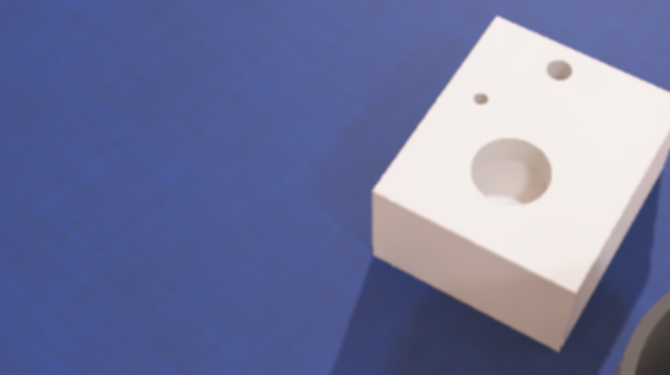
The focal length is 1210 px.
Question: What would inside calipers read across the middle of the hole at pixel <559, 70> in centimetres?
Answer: roughly 1.0 cm

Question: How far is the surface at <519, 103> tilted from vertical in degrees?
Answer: roughly 90°

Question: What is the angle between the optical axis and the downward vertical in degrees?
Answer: roughly 32°

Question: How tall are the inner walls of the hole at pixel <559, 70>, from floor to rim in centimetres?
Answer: roughly 0.9 cm

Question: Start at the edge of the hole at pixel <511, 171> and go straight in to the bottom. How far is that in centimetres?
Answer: roughly 1.4 cm

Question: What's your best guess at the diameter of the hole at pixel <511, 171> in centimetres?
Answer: roughly 2.8 cm

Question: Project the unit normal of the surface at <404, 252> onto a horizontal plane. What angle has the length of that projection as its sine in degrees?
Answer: roughly 90°

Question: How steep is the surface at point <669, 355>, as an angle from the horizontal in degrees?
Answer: roughly 90°

